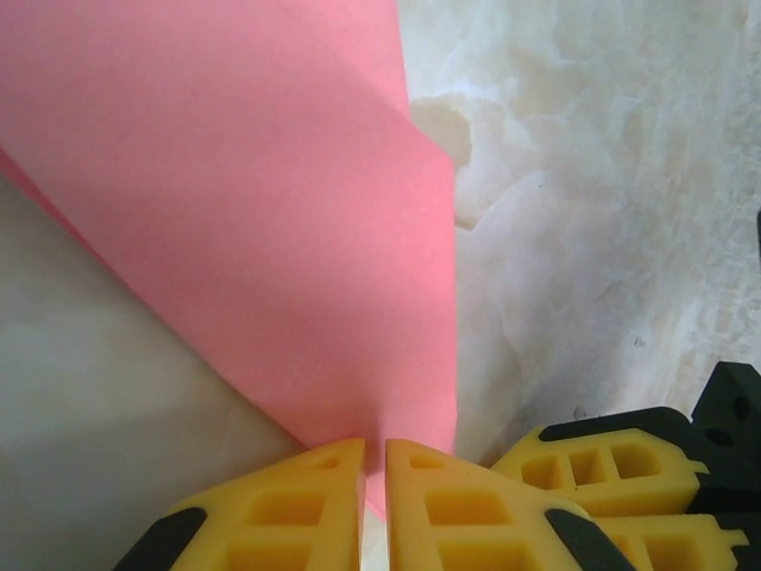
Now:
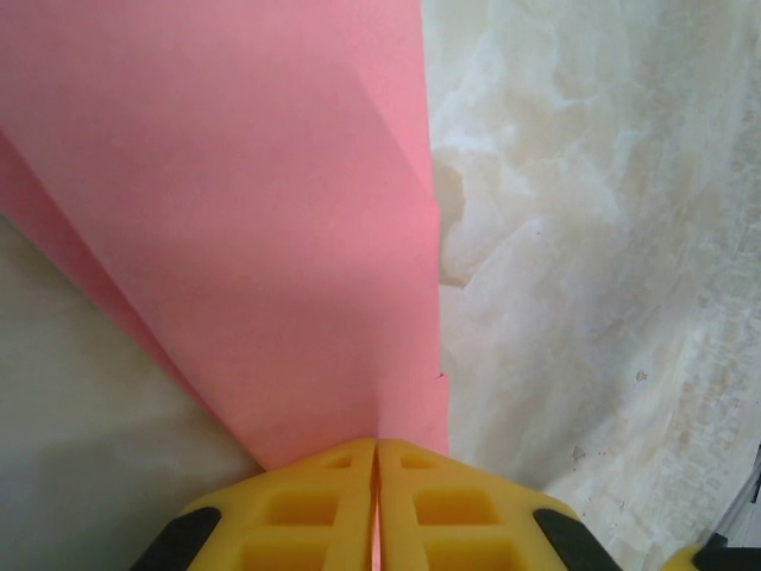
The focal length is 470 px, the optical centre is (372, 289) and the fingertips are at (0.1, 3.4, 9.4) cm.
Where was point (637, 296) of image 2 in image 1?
[635, 260]
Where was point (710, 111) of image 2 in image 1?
[702, 85]
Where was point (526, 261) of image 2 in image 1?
[528, 212]
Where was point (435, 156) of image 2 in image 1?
[444, 101]
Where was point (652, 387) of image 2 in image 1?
[649, 355]
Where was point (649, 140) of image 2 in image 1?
[644, 108]
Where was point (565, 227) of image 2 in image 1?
[564, 184]
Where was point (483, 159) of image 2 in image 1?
[488, 108]
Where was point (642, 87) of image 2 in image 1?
[636, 55]
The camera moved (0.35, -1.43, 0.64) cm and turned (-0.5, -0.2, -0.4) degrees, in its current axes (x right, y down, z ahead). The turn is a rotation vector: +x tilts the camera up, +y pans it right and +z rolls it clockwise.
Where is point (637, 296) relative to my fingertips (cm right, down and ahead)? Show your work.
Match in image 1: (635, 260)
Lens distortion: small
Corrected for the turn = (635, 260) rotated by (0.5, 0.2, 0.4) degrees = (638, 258)
Shift in y = 258 - 296 = -38 px
Pixels from centre = 258 - 289 = -31 px
Depth = (focal length * move down - pixels from centre * move ahead) / shift = (470 * (-1.43) - (-31) * 0.64) / (-38) = (-672.1 - (-19.84)) / (-38) = -652.26 / (-38) = 17.2 cm
Right of the camera = (x - centre x) * depth / focal length = (637 - 372) * 17.2 / 470 = 9.7 cm
Down from the camera = (y - centre y) * depth / focal length = (296 - 289) * 17.2 / 470 = 0.3 cm
Offset = (right, down, depth) - fingertips = (9.7, 0.3, 17.2) - (0.1, 3.4, 9.4) = (9.6, -3.1, 7.8) cm
If I closed now, would that point be between the fingertips? no
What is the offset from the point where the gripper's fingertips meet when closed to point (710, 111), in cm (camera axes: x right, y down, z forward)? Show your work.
Match in image 1: (702, 85)
Lens distortion: small
Corrected for the turn = (702, 85) rotated by (0.5, 0.2, 0.4) degrees = (707, 82)
Shift in y = 82 - 111 = -29 px
Pixels from centre = 82 - 289 = -207 px
Depth = (focal length * move down - pixels from centre * move ahead) / shift = (470 * (-1.43) - (-207) * 0.64) / (-29) = (-672.1 - (-132.48)) / (-29) = -539.62 / (-29) = 18.6 cm
Right of the camera ~ 13.6 cm
Down from the camera ~ -7.2 cm
Offset = (right, down, depth) - fingertips = (13.6, -7.2, 18.6) - (0.1, 3.4, 9.4) = (13.5, -10.6, 9.2) cm
If I closed now, would that point be between the fingertips? no
